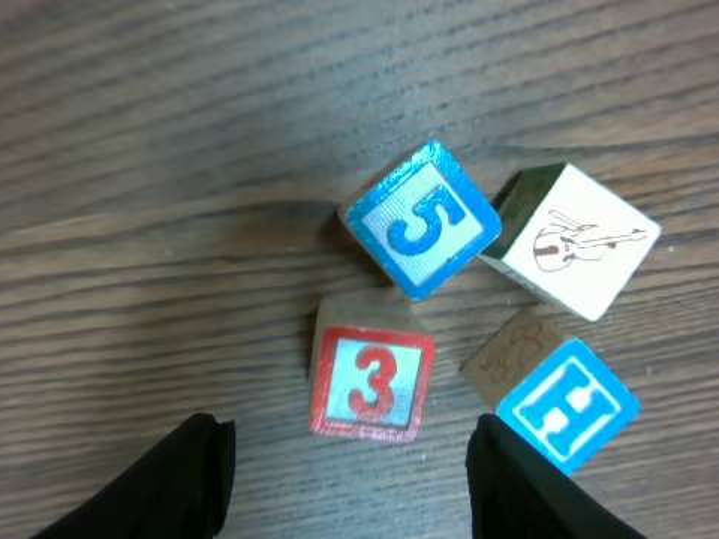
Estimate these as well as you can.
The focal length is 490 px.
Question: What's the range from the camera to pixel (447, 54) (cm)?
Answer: 14.6 cm.

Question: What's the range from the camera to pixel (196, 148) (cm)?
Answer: 14.2 cm.

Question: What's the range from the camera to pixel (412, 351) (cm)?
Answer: 12.7 cm.

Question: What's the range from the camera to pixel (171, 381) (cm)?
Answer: 15.2 cm.

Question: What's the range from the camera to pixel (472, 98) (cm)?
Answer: 14.9 cm.

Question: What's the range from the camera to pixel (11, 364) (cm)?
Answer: 14.6 cm.

